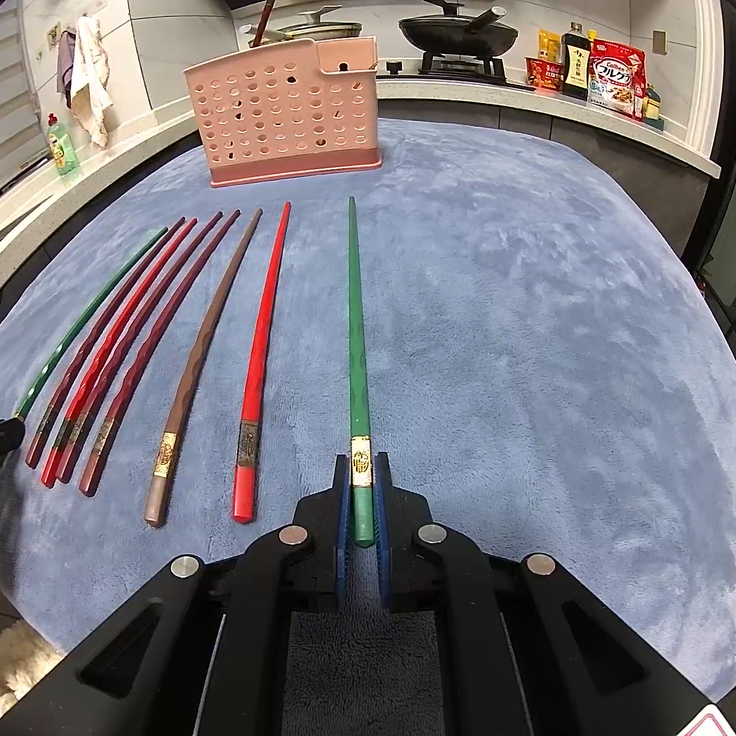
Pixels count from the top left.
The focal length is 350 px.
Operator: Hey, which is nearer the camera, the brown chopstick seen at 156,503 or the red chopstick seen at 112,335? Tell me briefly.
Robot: Looks like the brown chopstick.
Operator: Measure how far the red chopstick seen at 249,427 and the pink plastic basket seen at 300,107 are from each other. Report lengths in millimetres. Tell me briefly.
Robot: Around 292 mm.
